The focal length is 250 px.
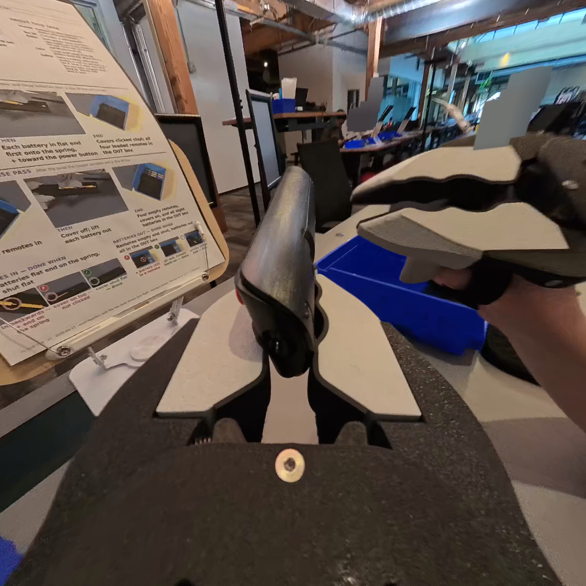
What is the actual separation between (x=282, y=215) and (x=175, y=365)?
0.07 metres

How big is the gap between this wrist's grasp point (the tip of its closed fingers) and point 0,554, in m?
0.29

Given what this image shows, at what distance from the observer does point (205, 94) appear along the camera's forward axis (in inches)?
172.30

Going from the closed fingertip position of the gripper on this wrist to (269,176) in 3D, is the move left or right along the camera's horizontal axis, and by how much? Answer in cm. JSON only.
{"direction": "left", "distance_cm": 9.2}

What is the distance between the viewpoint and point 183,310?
0.56m

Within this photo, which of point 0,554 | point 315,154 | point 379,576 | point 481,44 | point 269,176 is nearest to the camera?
point 379,576

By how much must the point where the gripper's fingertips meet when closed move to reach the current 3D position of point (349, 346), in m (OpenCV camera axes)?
(0.020, 0.026, -0.061)

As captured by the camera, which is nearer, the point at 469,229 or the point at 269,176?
the point at 469,229

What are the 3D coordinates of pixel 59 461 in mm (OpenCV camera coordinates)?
(-294, 212, 310)

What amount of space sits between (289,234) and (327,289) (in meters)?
0.03

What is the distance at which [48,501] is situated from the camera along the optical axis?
0.28 metres

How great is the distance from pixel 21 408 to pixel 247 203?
4.54m

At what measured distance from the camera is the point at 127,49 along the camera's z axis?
3.06 m

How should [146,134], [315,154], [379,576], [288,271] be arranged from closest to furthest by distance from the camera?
[379,576], [288,271], [146,134], [315,154]

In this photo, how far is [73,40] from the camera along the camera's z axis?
1.092 ft

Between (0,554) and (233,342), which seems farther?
(0,554)

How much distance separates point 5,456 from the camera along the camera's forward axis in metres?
0.32

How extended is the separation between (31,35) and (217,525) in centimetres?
54.0

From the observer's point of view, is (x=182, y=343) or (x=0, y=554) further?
(x=0, y=554)

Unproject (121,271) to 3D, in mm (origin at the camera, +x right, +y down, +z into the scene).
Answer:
(-228, -29, 327)

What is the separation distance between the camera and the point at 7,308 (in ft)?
0.84

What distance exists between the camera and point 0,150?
0.26m

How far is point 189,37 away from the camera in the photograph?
12.983ft

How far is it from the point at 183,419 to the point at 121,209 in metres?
0.37

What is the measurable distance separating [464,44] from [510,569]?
7.86 meters

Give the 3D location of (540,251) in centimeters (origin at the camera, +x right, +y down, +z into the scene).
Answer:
(11.2, -1.9, 11.2)

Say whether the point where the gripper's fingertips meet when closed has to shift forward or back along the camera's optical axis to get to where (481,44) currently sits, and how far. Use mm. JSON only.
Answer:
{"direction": "forward", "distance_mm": 4701}
